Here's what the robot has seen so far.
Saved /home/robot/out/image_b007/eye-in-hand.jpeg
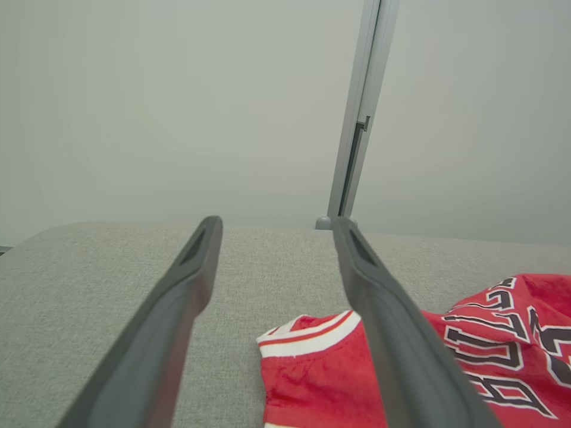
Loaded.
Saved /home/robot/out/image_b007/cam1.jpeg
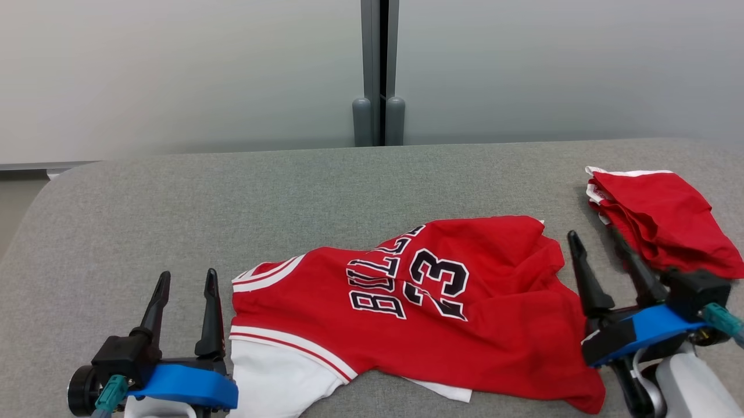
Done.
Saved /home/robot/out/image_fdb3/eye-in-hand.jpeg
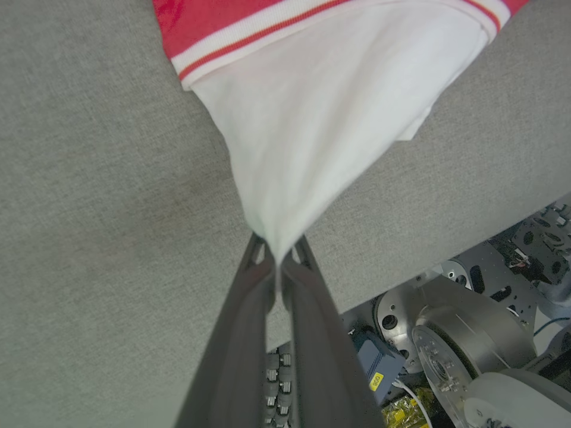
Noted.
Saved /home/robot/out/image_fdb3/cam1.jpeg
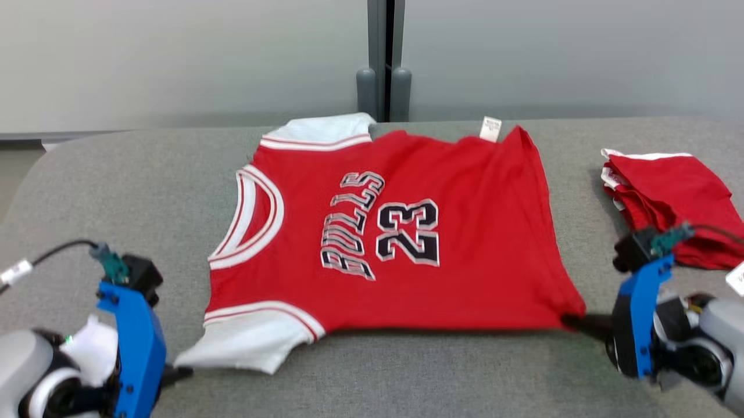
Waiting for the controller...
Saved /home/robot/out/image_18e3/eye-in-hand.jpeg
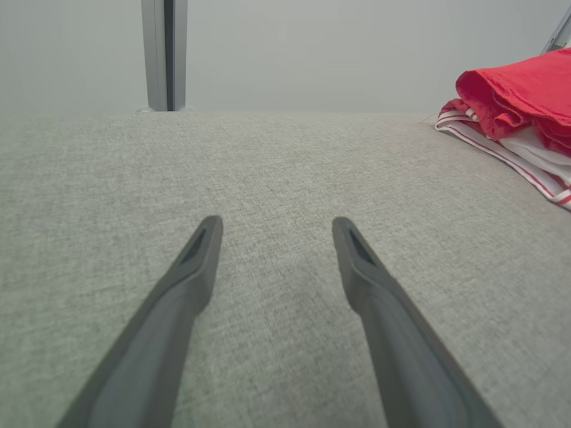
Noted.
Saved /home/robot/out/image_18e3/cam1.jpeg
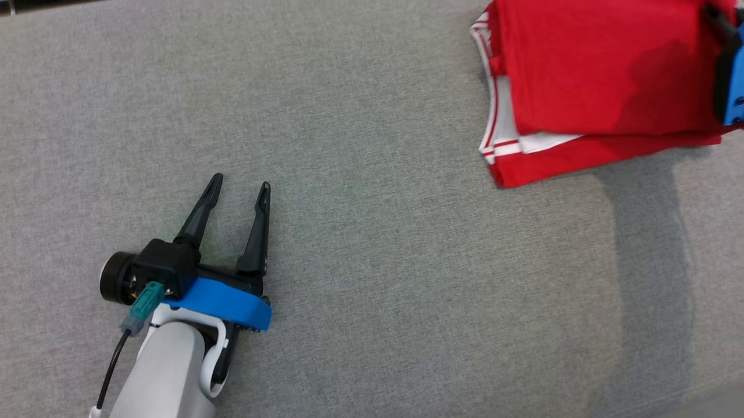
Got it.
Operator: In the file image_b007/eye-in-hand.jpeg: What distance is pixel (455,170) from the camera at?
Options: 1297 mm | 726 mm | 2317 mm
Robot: 726 mm
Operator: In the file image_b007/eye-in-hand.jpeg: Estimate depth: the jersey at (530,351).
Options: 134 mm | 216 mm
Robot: 216 mm
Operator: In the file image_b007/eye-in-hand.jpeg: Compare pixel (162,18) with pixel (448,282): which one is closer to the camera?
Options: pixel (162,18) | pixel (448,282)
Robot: pixel (448,282)
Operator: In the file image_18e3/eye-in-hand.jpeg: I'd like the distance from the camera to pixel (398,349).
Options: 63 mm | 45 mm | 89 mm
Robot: 63 mm
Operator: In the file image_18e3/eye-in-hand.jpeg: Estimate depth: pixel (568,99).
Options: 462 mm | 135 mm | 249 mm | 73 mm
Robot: 249 mm
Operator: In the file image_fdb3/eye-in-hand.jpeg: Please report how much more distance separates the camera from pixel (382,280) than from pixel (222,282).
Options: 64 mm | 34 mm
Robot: 34 mm
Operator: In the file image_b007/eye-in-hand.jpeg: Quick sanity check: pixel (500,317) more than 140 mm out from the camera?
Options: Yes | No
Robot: Yes
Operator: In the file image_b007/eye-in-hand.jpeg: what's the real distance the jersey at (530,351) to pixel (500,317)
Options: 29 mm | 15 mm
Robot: 29 mm
